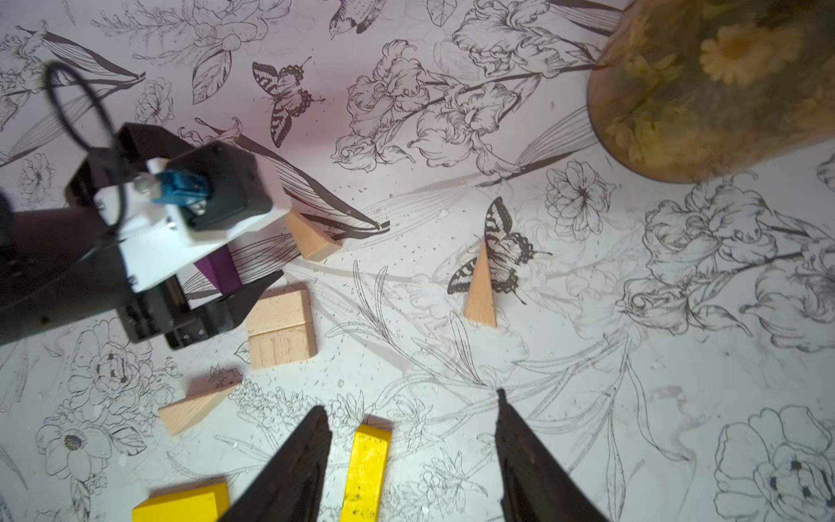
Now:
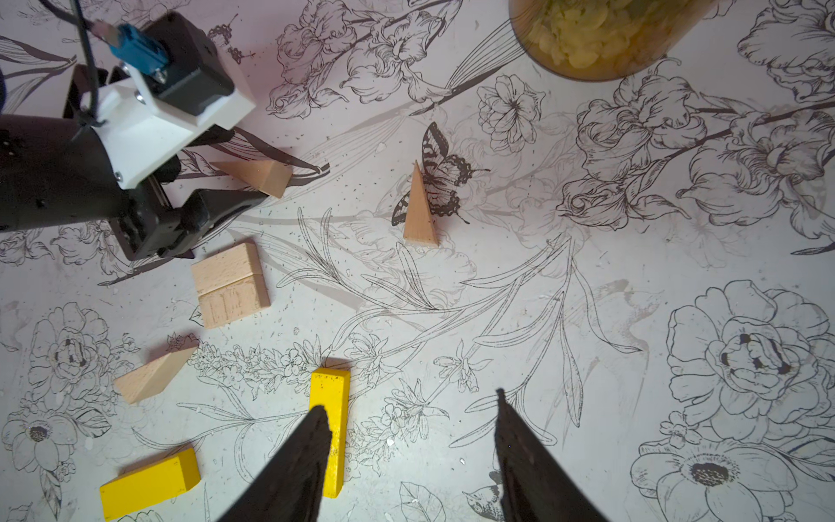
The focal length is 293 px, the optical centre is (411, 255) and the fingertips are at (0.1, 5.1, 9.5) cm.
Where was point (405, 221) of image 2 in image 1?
[465, 292]
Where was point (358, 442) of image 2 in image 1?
[392, 504]
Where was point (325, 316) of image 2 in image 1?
[371, 373]
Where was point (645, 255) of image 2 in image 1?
[702, 364]
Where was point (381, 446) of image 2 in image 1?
[416, 512]
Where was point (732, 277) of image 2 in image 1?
[789, 401]
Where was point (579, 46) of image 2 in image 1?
[658, 150]
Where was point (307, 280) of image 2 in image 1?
[356, 334]
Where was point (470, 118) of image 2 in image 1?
[537, 198]
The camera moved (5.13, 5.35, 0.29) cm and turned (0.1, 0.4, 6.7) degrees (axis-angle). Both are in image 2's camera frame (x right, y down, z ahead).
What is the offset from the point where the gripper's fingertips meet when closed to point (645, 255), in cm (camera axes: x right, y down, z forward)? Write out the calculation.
Match in image 1: (702, 364)
Lens distortion: small, but non-square pixels can throw off triangulation
Depth by eye ~ 22.6 cm
Right of the camera = (x - centre x) * depth / focal length = (645 - 411) * 22.6 / 293 = 18.0 cm
Down from the camera = (y - centre y) * depth / focal length = (255 - 255) * 22.6 / 293 = 0.0 cm
Offset = (right, down, depth) - fingertips = (18.0, 0.0, 22.6) - (0.1, 5.1, 9.5) = (17.9, -5.1, 13.1) cm
Between the fingers? no
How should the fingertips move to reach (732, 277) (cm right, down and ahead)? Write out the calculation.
Match in image 1: (789, 401)
Lens distortion: small, but non-square pixels can throw off triangulation
Depth by eye ~ 21.6 cm
Right of the camera = (x - centre x) * depth / focal length = (732 - 411) * 21.6 / 293 = 23.7 cm
Down from the camera = (y - centre y) * depth / focal length = (277 - 255) * 21.6 / 293 = 1.6 cm
Offset = (right, down, depth) - fingertips = (23.7, 1.6, 21.6) - (0.1, 5.1, 9.5) = (23.6, -3.5, 12.1) cm
Between the fingers? no
